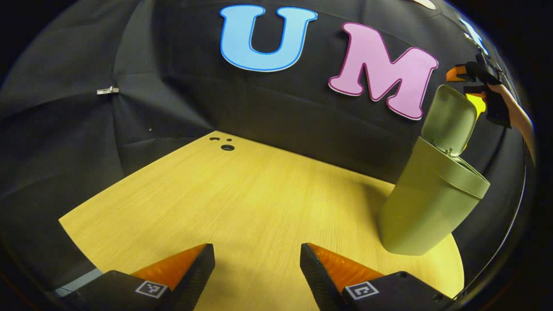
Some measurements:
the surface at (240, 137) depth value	845 mm
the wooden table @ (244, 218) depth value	389 mm
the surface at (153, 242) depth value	254 mm
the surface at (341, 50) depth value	476 mm
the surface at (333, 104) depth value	584 mm
